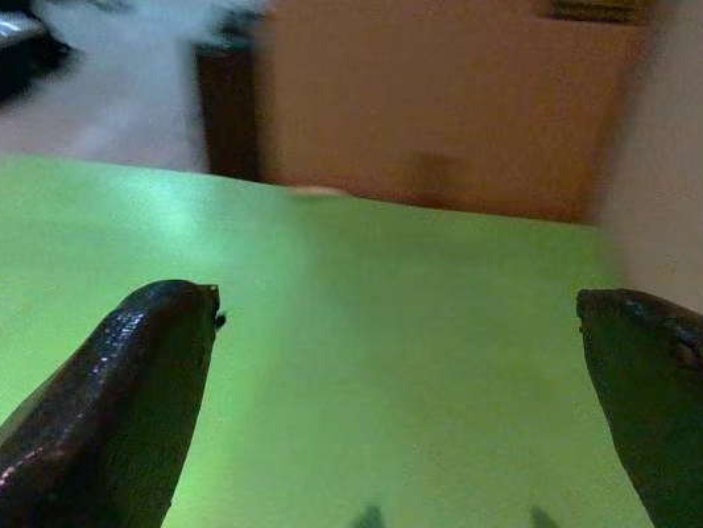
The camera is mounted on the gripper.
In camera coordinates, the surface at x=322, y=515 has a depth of 26 cm.
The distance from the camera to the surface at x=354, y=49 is 45 cm.
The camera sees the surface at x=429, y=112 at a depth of 47 cm.
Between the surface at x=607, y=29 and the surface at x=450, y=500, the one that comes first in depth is the surface at x=450, y=500.
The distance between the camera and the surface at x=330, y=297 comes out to 40 cm.
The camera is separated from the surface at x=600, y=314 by 9 cm.
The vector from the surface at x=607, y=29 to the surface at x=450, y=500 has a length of 37 cm.
